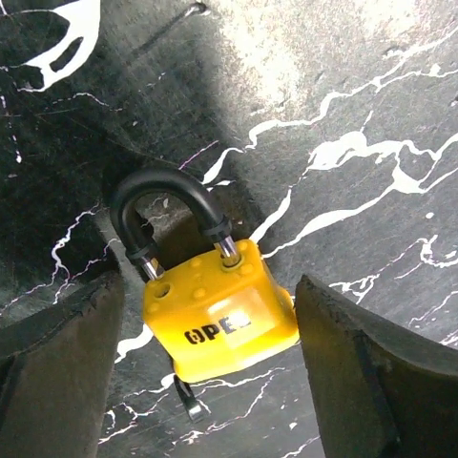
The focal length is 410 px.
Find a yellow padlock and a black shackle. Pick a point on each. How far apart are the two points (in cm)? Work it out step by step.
Yellow padlock: pixel (219, 319), depth ≈ 13.3 cm
Black shackle: pixel (152, 180), depth ≈ 12.2 cm
Offset across the image ≈ 4.8 cm
Depth offset = 13.3 − 12.2 = 1.1 cm
Straight-line distance = √(offset across the image² + depth offset²) = √(4.8² + 1.1²) = 4.9 cm
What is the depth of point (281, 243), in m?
0.158
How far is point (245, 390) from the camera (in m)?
0.212
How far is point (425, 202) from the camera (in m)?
0.163
